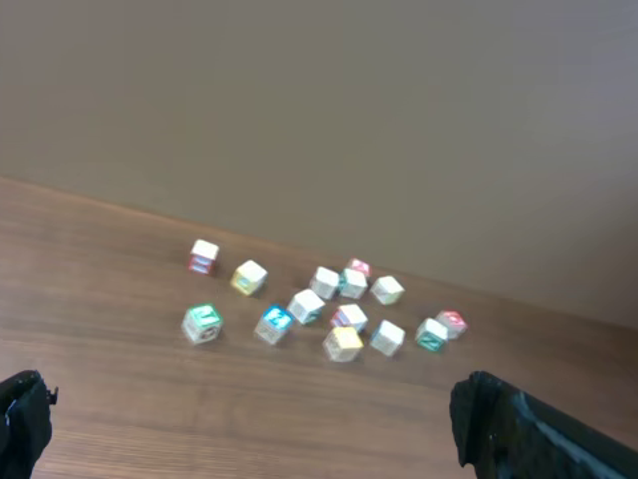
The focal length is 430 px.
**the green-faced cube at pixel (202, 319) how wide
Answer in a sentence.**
The real-world width of the green-faced cube at pixel (202, 319) is close to 5 cm.

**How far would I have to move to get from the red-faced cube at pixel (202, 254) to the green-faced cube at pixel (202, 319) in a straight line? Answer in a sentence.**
Taking depth into account, the red-faced cube at pixel (202, 254) and the green-faced cube at pixel (202, 319) are 11 cm apart.

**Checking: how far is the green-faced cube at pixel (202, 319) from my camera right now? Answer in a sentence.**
The green-faced cube at pixel (202, 319) appears at a camera distance of 48 cm.

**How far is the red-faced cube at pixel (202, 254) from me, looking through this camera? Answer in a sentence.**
The z-distance from the camera to the red-faced cube at pixel (202, 254) is 56 cm.

